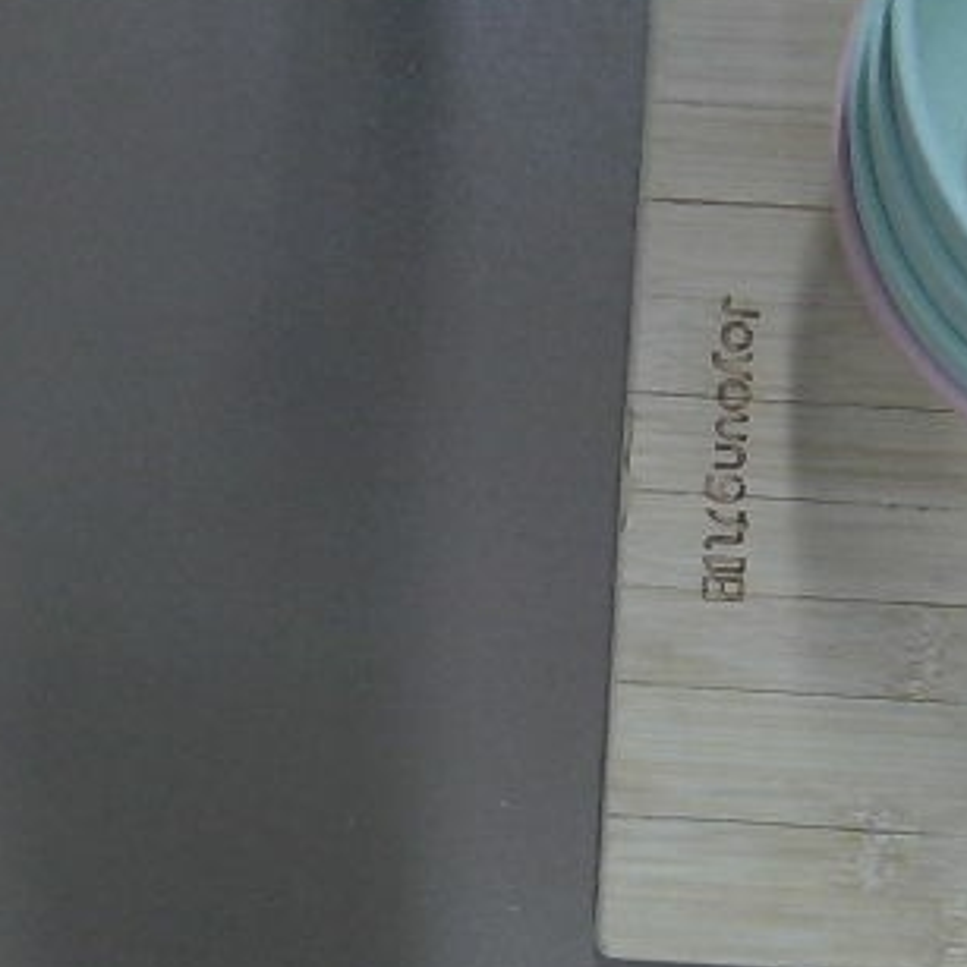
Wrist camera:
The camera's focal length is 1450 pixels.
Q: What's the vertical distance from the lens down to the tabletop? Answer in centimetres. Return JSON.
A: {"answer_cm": 34.9}
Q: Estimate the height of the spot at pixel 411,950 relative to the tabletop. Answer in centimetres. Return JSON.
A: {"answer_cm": 0.0}
